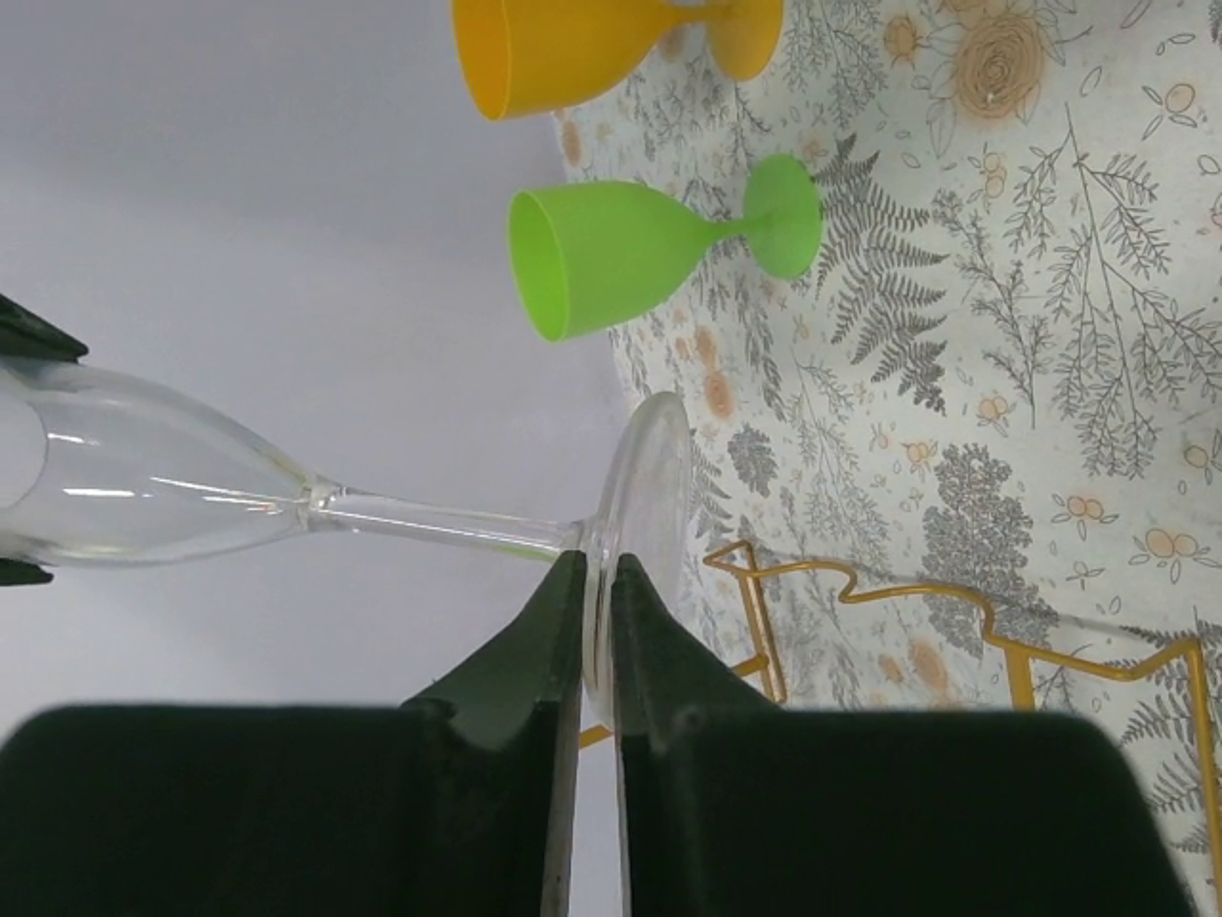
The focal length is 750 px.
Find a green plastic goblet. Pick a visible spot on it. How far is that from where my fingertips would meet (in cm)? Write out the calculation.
Where the fingertips would meet: at (597, 561), depth ≈ 14.9 cm
Green plastic goblet: at (600, 249), depth ≈ 37.4 cm
Ahead = object depth - fingertip depth = 37.4 - 14.9 = 22.5 cm
Right of the fingertips ≈ -0.4 cm
Down from the fingertips ≈ -12.9 cm
Distance = √(ahead² + right² + down²) = √(22.5² + (-0.4)² + (-12.9)²) = 25.9 cm
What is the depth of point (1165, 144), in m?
0.266
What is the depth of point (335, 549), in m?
0.676
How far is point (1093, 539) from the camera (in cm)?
33.8
